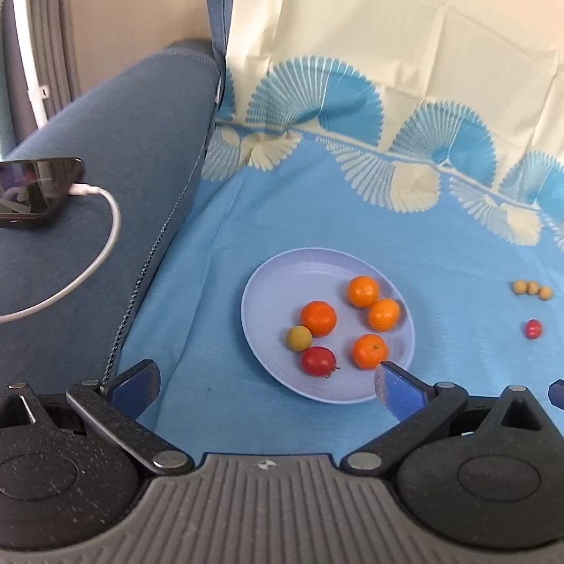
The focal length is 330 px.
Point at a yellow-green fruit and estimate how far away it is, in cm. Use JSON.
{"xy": [299, 338], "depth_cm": 32.1}
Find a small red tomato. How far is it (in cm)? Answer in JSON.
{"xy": [533, 329], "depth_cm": 37.5}
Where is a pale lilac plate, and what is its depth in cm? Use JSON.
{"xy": [266, 293], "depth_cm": 36.0}
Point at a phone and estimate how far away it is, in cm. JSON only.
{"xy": [8, 194], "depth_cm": 19.0}
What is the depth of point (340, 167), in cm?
50.9
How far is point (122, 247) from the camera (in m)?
0.27
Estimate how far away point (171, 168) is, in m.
0.37
